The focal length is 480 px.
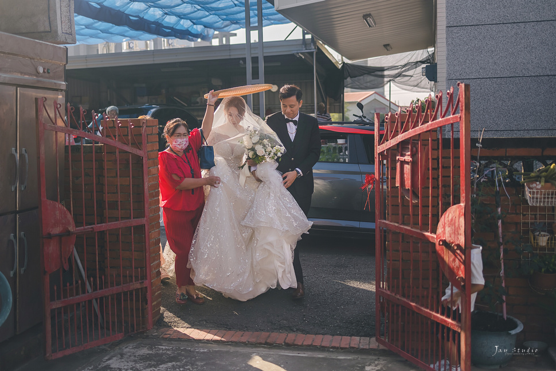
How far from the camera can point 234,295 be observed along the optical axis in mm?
4672

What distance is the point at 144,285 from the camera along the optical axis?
4062 millimetres

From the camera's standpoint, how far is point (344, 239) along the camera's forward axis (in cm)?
751

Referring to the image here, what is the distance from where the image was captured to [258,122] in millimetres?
5008

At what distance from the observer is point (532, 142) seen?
3.47 meters

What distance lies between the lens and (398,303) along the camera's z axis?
3572mm

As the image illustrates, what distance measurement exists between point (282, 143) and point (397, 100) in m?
26.8

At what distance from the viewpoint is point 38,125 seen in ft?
10.8

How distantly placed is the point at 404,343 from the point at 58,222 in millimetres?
2740

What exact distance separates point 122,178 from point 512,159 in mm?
3107

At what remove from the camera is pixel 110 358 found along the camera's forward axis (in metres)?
3.63

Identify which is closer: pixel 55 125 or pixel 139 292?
pixel 55 125

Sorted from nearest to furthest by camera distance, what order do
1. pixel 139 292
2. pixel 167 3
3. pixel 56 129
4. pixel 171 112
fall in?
pixel 56 129 → pixel 139 292 → pixel 167 3 → pixel 171 112

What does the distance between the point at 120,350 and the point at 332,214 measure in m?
3.48

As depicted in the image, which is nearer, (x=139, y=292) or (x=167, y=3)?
(x=139, y=292)

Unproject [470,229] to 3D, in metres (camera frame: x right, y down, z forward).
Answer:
(1.09, 0.25, 2.75)

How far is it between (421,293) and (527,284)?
819mm

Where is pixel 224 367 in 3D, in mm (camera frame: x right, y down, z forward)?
(-383, 1297, 3455)

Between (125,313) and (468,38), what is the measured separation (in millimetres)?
5259

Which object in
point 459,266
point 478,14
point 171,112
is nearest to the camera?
point 459,266

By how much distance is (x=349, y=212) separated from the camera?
6438 millimetres

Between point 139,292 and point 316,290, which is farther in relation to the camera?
point 316,290

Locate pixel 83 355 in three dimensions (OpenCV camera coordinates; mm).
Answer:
(-1493, 1303, 3719)
